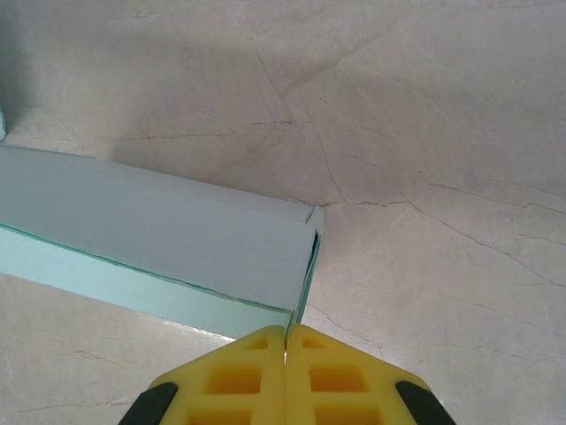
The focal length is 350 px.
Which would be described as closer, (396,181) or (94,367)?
(396,181)

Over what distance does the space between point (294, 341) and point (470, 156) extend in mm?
159

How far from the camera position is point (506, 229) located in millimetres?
185

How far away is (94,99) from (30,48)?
67 mm

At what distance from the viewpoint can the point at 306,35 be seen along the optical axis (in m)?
0.205

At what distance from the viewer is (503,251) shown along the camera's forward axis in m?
0.185

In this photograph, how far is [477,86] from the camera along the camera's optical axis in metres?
0.185

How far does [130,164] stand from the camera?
0.773 feet

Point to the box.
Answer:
(159, 226)

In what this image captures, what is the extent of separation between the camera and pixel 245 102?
0.215m

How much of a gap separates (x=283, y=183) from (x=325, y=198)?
27 millimetres

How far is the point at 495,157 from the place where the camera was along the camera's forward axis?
18.5 centimetres

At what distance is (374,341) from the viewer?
203 millimetres

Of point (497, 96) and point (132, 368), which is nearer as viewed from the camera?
point (497, 96)

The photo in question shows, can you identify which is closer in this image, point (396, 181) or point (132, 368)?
point (396, 181)

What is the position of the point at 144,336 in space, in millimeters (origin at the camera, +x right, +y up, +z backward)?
(-93, -84, -238)

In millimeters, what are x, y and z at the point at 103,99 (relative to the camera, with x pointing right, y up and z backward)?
(-122, 79, -239)

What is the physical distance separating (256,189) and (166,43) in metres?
0.113
